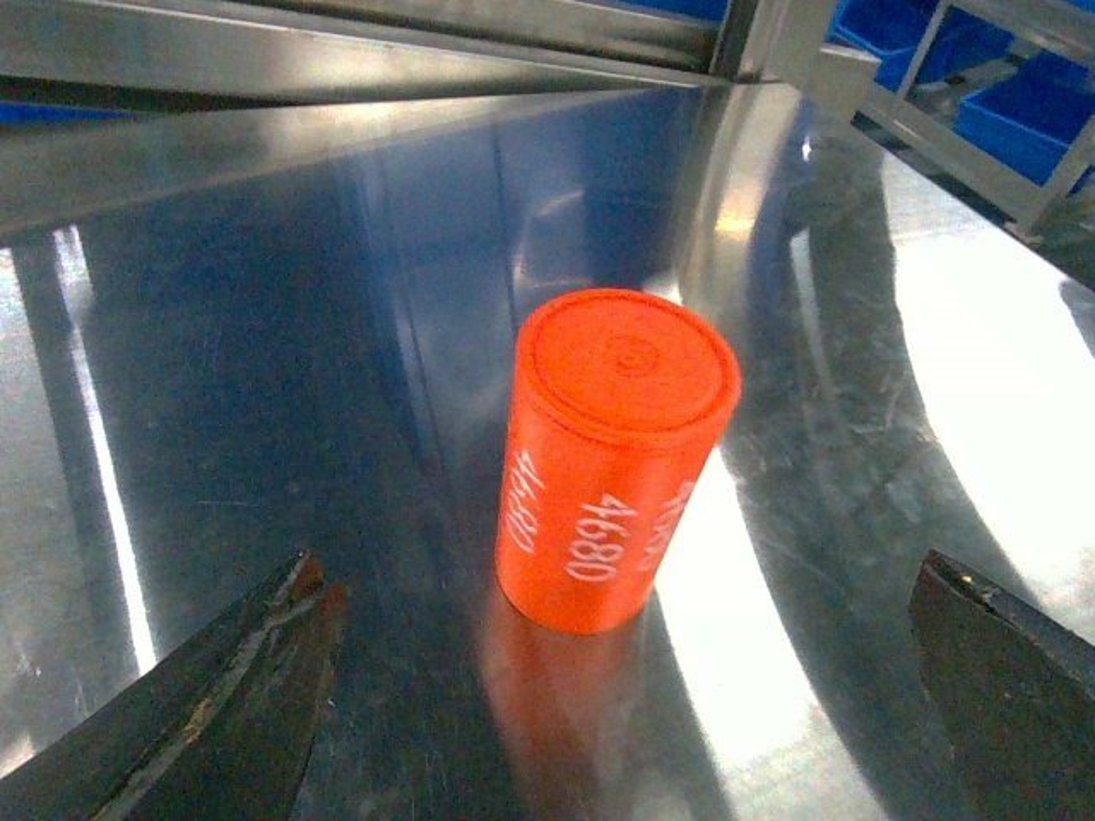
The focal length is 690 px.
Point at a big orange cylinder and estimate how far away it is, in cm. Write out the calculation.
Position in the image: (625, 380)
Endpoints: (510, 419), (686, 500)
Span in the image = sqrt((686 - 510)**2 + (500 - 419)**2) = 194 px
Physical span ~ 4.2 cm
Depth = focal length * physical span / span in the image = 690 * 4.2 / 194 = 14.9 cm
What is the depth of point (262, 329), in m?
0.271
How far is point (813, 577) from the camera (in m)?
0.218
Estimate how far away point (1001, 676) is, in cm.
8.2
